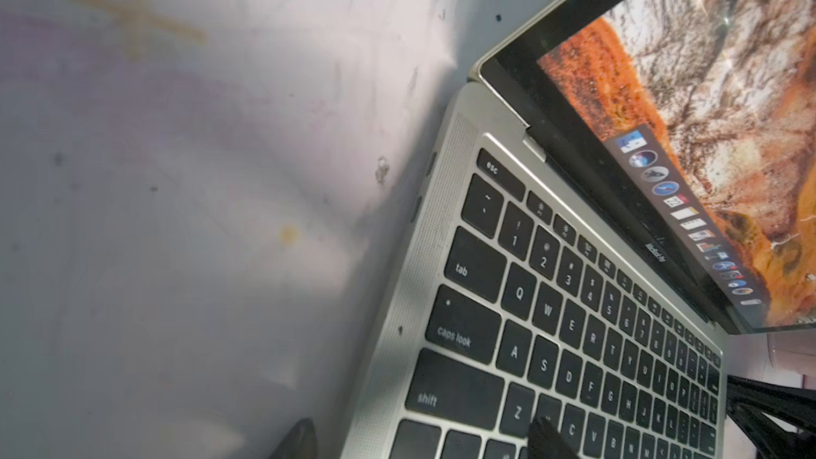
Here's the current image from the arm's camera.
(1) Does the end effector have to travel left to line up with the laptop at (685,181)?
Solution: no
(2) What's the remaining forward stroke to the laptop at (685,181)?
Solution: It's 7.5 centimetres.
